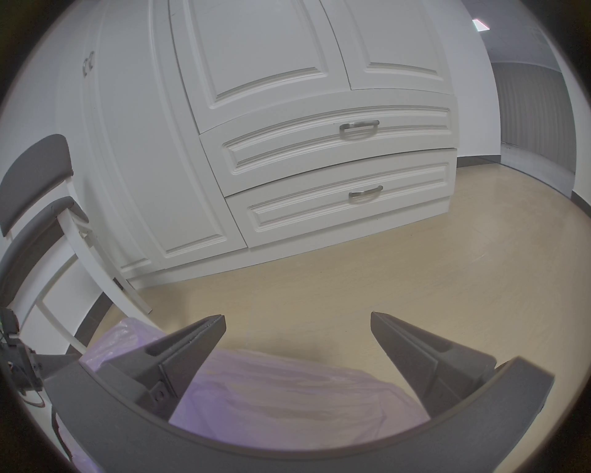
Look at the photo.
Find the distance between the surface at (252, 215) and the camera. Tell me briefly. About 459 millimeters from the camera.
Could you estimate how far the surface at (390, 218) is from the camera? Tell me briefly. Somewhere near 500 millimeters.
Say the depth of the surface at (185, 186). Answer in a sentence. Its depth is about 393 millimeters.
